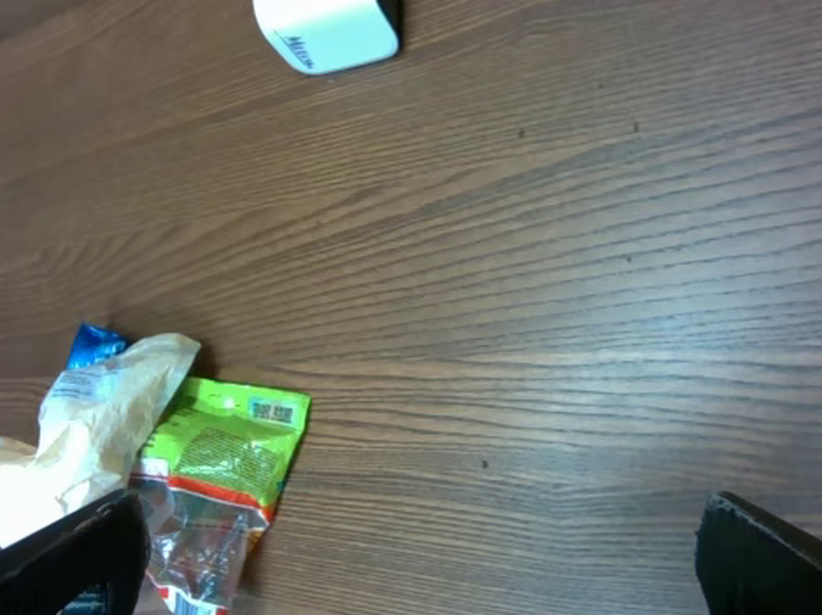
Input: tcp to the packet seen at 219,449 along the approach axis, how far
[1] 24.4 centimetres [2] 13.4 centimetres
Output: 1
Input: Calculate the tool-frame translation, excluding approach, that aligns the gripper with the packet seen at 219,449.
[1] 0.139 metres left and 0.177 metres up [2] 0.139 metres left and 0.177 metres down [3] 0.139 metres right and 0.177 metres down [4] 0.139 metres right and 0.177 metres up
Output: 2
